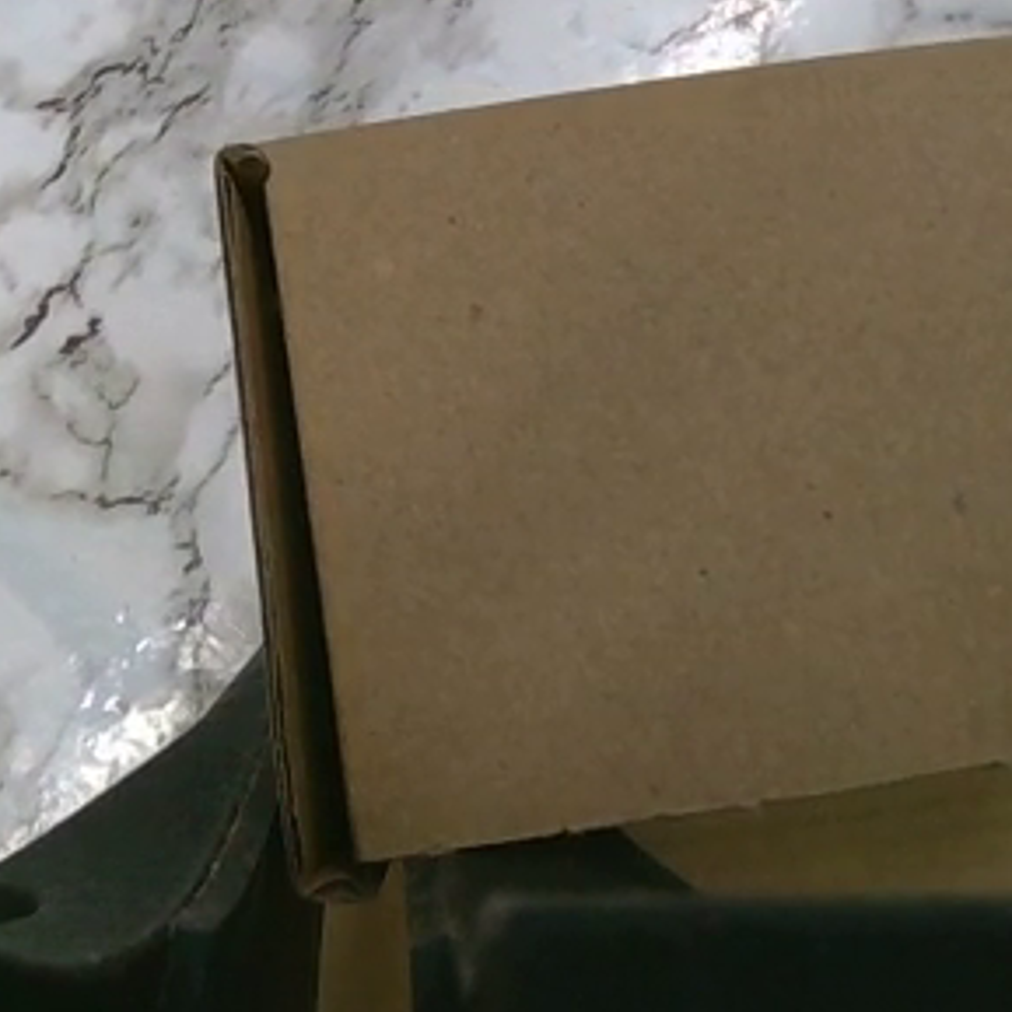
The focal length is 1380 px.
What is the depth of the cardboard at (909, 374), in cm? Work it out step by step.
Actual size ≈ 4.7 cm
Edges: (861, 56), (969, 766)
Apparent size = sqrt((969 - 861)^2 + (766 - 56)^2) = 718 px
Distance from the camera = focal length * actual size / apparent size = 1380 * 4.7 / 718 = 9.0 cm
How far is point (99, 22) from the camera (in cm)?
19.1
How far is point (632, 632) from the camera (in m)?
0.09
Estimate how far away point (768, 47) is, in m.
0.19
